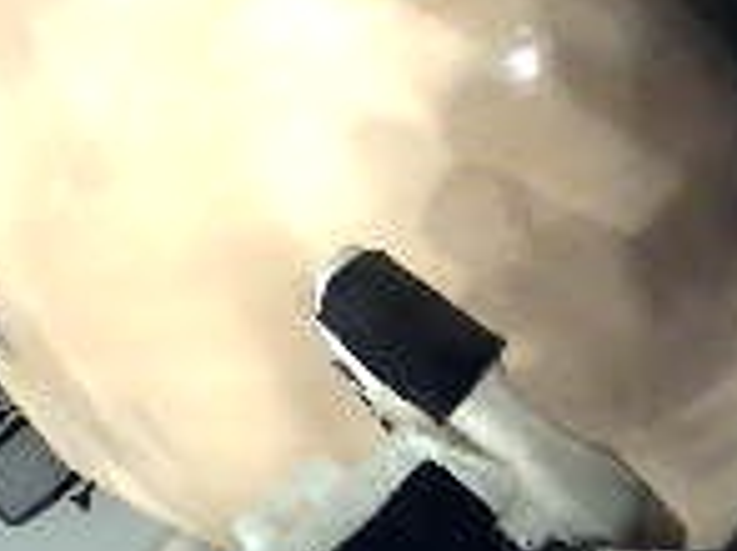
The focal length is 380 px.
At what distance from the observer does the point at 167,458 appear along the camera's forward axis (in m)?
0.276

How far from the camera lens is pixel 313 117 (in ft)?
0.313

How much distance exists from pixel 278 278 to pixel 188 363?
89mm

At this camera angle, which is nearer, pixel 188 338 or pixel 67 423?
pixel 188 338

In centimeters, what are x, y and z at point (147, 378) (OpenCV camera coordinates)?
(-12.9, 6.9, 20.6)

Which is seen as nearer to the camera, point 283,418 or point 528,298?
point 528,298

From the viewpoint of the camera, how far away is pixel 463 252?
0.108 m

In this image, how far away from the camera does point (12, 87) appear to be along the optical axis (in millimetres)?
108

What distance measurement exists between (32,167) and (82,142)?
5.6cm

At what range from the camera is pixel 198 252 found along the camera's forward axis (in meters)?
0.134

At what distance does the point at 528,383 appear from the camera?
127 mm

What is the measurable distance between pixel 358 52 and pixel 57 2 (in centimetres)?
11.5

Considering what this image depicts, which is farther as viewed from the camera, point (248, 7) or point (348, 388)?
point (348, 388)

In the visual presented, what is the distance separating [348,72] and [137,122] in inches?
3.04

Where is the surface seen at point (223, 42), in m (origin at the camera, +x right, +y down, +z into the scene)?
(-0.035, -0.064, 0.087)

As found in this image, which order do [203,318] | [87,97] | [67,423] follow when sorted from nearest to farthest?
[87,97] → [203,318] → [67,423]

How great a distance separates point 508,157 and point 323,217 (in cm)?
5.2

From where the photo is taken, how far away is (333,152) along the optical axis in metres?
0.100

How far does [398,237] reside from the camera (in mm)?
110

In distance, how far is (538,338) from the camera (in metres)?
0.117

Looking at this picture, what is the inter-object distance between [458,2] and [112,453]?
482 mm

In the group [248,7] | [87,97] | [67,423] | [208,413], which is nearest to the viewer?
[248,7]

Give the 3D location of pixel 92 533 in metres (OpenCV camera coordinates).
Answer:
(-1.340, 1.574, 1.569)
